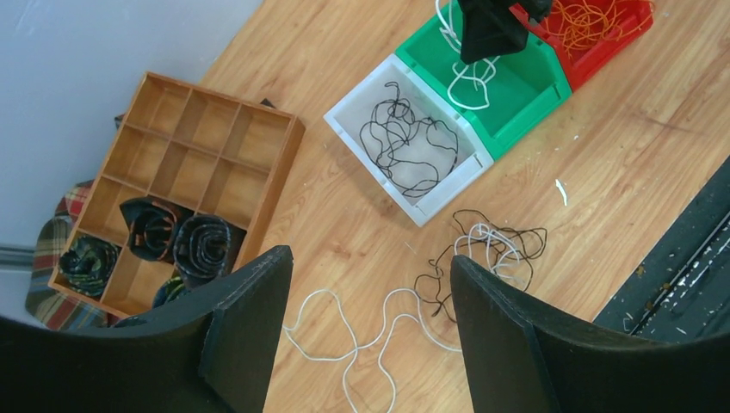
In the picture, would the small white scrap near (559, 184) be moved right or left to get to the white bin near (345, 118)?
=> left
Assuming the small white scrap stays put, should the white bin near (345, 118) be carried down or up in the picture to reach it?
=> down
